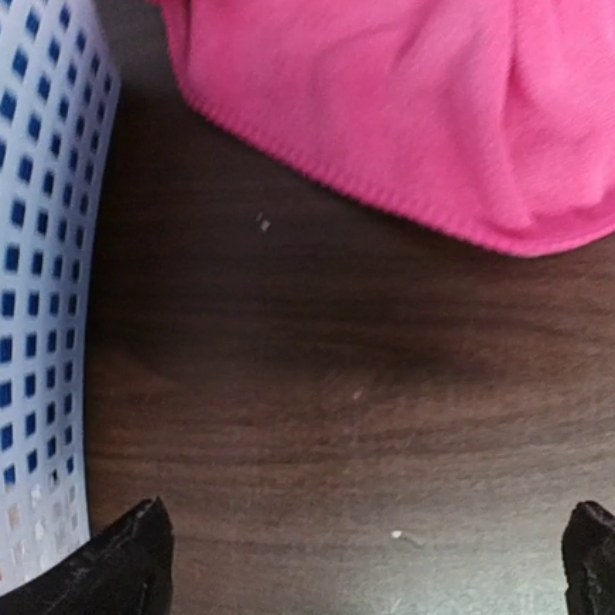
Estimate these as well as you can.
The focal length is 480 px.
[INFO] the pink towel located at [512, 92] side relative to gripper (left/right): Right
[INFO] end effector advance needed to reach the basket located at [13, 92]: 1.2 inches
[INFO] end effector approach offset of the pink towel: 3.2 inches
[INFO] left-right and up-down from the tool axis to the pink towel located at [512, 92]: Right by 1.7 inches, up by 3.4 inches
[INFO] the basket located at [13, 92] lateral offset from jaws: Left by 3.3 inches
